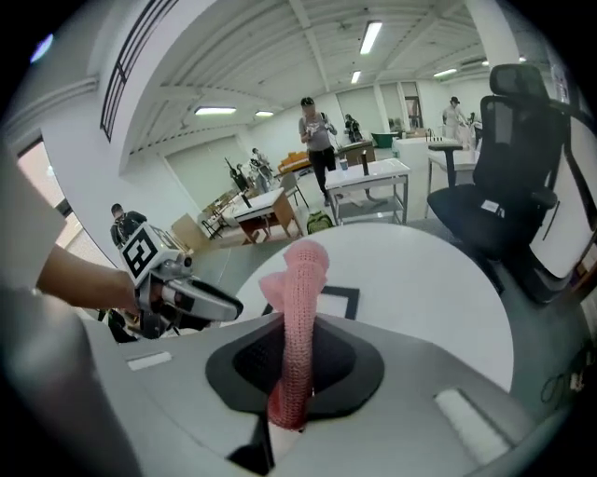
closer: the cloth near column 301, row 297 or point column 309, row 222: cloth near column 301, row 297
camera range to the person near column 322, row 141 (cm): 195
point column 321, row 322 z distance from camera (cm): 8
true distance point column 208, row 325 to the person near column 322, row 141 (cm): 255
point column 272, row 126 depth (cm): 500
